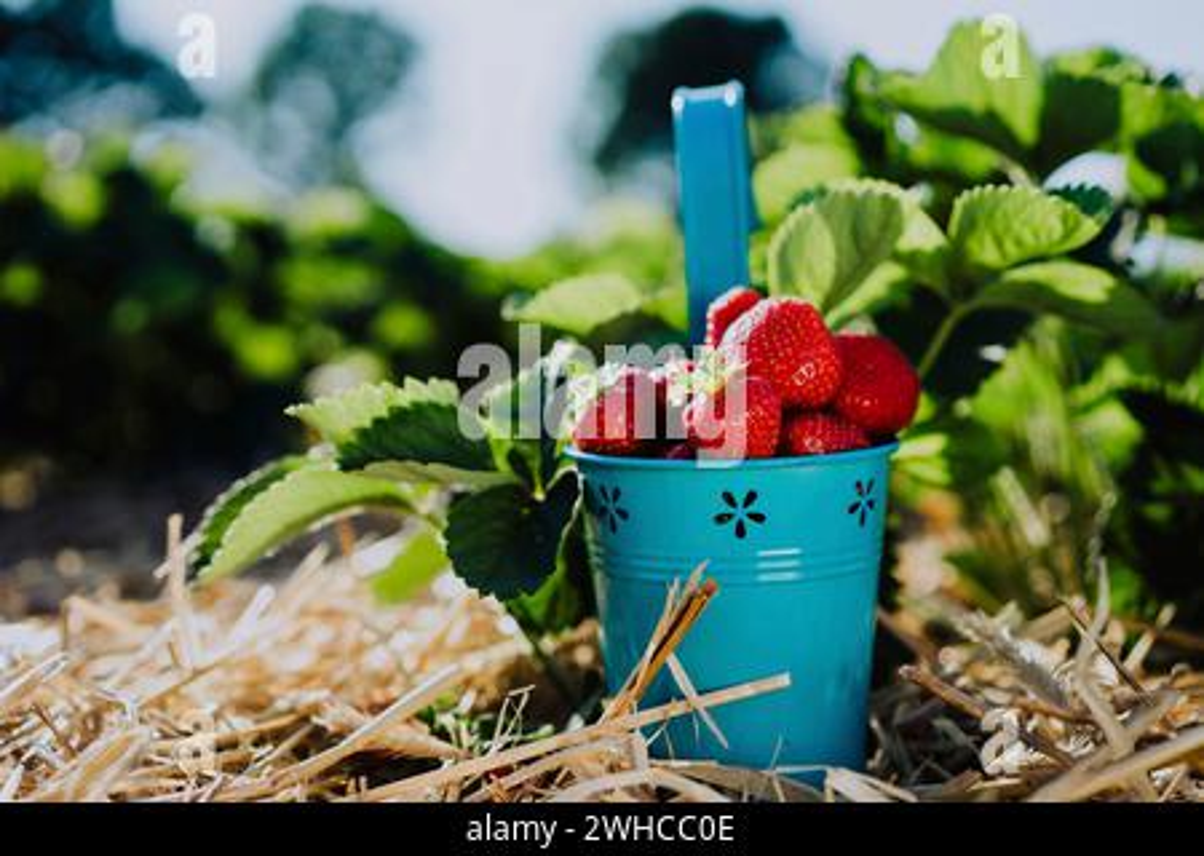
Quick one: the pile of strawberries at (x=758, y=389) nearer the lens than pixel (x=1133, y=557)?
Yes.

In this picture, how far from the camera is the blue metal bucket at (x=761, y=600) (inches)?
25.7 in.

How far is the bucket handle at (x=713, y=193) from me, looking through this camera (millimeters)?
708 mm.

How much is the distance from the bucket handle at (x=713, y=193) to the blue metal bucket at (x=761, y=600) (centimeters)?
14.7 cm.

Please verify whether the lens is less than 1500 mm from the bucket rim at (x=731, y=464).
Yes.

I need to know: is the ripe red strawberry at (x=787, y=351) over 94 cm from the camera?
No.

